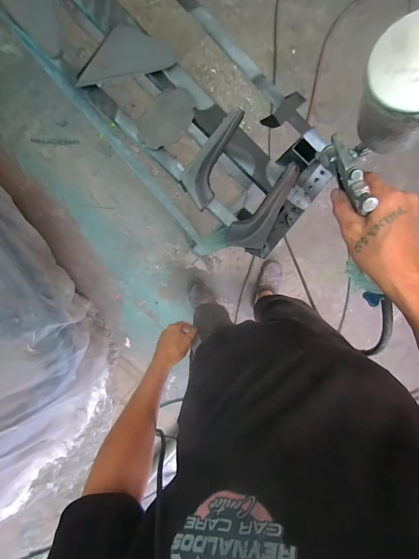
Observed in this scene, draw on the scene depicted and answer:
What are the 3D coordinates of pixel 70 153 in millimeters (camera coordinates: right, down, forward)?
(-567, -516, 1163)

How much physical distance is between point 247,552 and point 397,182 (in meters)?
1.54

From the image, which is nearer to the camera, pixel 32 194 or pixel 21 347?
pixel 21 347

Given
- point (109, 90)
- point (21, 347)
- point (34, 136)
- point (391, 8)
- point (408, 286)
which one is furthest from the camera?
point (391, 8)

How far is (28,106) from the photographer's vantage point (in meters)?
1.12

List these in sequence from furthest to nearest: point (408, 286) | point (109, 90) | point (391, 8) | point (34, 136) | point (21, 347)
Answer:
point (391, 8)
point (34, 136)
point (21, 347)
point (109, 90)
point (408, 286)

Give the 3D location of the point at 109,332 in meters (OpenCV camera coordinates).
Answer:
(-0.451, 0.238, 1.277)

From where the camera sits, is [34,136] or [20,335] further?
[34,136]

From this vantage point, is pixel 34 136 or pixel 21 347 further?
pixel 34 136

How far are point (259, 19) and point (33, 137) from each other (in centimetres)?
106.6

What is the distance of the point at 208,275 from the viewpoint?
4.244 feet

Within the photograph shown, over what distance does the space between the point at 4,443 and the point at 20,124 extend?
112.5cm

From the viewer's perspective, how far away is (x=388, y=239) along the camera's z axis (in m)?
0.30

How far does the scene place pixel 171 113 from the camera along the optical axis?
52.7cm

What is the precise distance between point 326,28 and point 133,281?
1.39m

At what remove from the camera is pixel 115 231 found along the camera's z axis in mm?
1246

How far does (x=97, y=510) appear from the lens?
286 mm

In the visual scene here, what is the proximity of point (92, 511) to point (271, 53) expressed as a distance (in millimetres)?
1632

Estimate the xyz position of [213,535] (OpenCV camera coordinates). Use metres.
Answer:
(0.002, 0.172, 0.190)

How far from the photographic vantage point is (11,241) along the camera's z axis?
2.705ft

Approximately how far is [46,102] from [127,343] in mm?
1042

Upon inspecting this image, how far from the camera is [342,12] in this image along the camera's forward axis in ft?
4.03

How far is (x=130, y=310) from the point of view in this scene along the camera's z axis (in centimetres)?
130.0
